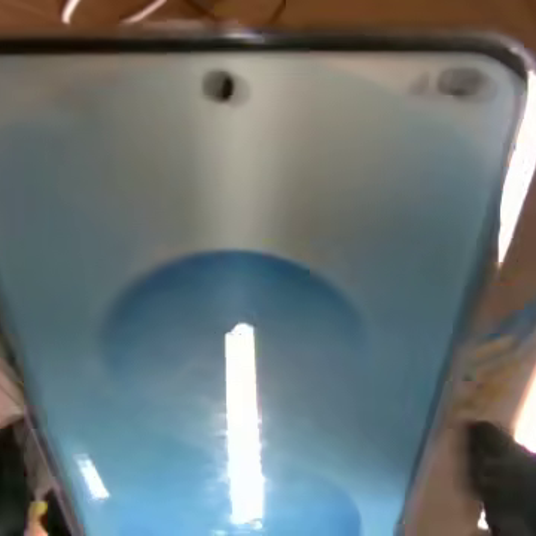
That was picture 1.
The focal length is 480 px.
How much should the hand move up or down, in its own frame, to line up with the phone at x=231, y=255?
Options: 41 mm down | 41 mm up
41 mm up

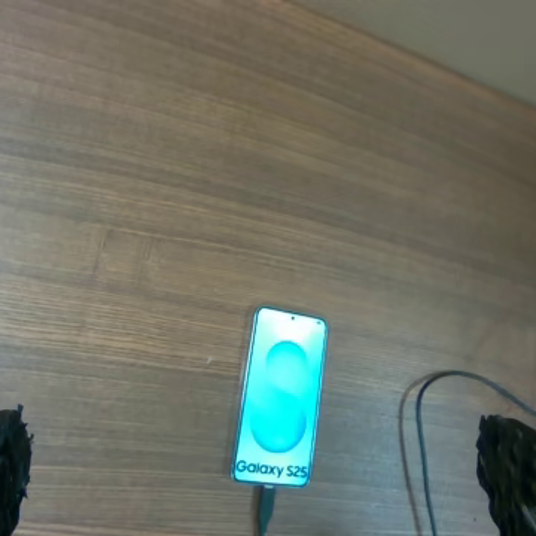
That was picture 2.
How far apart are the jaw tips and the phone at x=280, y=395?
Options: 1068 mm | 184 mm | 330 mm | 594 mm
330 mm

